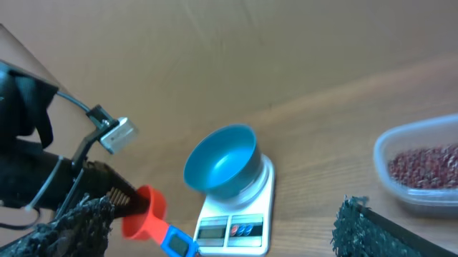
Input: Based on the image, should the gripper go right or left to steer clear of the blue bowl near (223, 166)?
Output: right
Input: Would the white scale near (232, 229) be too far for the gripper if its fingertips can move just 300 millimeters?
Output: yes
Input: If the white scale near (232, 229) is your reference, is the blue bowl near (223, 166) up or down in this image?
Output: up
